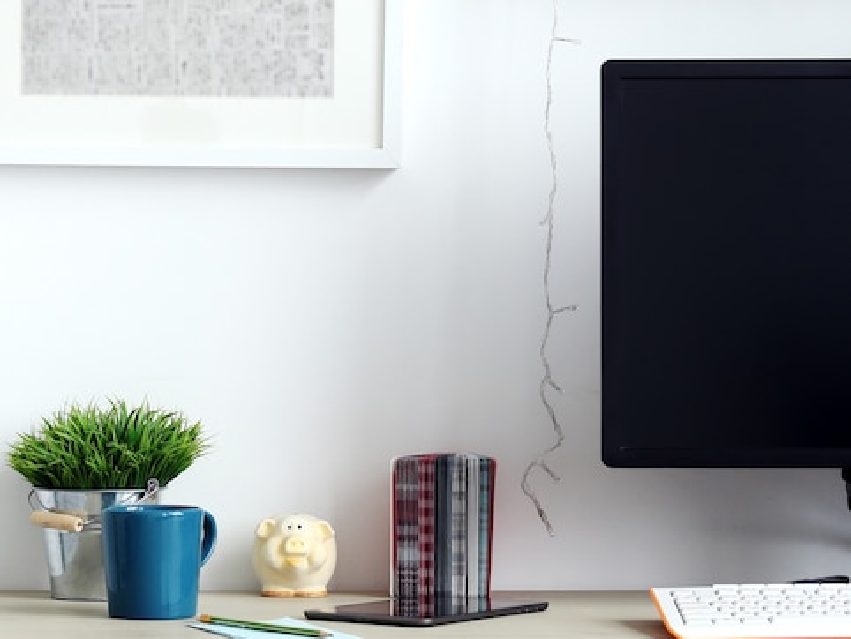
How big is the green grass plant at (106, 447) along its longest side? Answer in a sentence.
The estimated length of the green grass plant at (106, 447) is 0.6 ft.
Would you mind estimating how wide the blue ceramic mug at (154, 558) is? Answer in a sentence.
Edge to edge, the blue ceramic mug at (154, 558) spans 0.4 ft.
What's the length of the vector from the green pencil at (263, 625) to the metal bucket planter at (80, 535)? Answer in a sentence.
As the crow flies, the green pencil at (263, 625) to the metal bucket planter at (80, 535) is 0.7 ft.
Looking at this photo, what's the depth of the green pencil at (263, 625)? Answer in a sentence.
Measured from the camera, the green pencil at (263, 625) is 6.7 ft away.
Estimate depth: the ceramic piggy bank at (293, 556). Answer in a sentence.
The depth at the ceramic piggy bank at (293, 556) is 7.3 ft.
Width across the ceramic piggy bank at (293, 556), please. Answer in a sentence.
The breadth of the ceramic piggy bank at (293, 556) is about 0.3 ft.
